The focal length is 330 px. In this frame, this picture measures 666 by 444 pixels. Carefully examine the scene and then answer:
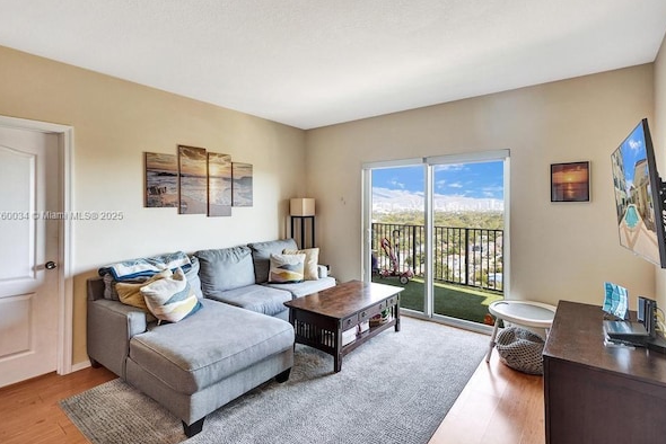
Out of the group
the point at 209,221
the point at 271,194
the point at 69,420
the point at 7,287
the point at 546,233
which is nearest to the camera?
the point at 69,420

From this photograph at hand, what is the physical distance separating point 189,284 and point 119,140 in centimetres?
146

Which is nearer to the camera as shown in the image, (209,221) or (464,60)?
(464,60)

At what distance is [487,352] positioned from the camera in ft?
9.71

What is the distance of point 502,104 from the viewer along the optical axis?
3.22 meters

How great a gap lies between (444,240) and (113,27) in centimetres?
366

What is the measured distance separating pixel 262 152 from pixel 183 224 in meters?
1.40

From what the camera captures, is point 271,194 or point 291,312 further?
point 271,194

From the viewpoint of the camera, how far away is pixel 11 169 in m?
2.47

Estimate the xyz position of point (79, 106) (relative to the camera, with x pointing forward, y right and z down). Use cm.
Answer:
(271, -210, -96)

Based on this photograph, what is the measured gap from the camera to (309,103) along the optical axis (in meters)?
3.63

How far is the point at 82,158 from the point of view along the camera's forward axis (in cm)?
273

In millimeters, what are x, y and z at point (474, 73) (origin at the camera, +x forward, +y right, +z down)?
(2788, 1229, -1288)

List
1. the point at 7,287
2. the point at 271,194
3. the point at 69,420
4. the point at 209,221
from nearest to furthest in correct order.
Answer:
the point at 69,420 → the point at 7,287 → the point at 209,221 → the point at 271,194

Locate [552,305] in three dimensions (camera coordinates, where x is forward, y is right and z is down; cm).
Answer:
(291, 196, 75)

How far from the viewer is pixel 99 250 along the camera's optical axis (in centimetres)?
286

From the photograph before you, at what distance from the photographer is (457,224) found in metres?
3.87

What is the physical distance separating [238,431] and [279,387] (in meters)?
0.49

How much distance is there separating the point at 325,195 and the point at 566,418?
12.1 feet

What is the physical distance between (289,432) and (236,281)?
1856 millimetres

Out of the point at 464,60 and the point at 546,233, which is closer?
the point at 464,60

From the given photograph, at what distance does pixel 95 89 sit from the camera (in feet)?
9.13

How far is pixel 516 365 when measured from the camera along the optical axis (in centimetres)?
262
